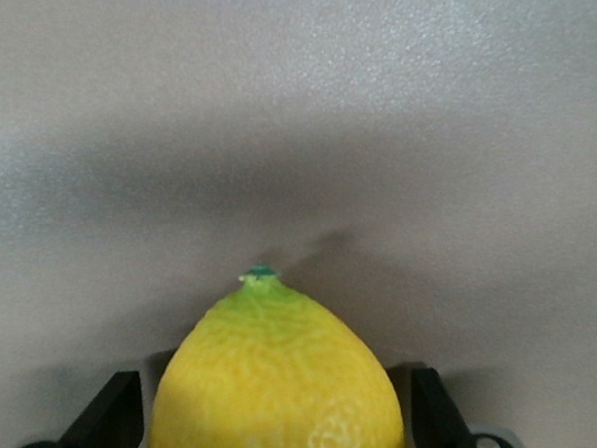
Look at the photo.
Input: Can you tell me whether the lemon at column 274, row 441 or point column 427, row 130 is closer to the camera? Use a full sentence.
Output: In the depth comparison of the lemon at column 274, row 441 and point column 427, row 130, the closer one is the lemon at column 274, row 441.
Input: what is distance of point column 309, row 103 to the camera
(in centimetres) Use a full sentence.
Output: The z-distance from the camera to point column 309, row 103 is 12.9 centimetres.
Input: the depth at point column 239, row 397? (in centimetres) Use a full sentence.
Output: Point column 239, row 397 sits 10.9 centimetres from the camera.
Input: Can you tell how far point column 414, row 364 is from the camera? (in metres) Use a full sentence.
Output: The depth of point column 414, row 364 is 0.146 metres.
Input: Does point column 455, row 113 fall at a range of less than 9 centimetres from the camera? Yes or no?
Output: no
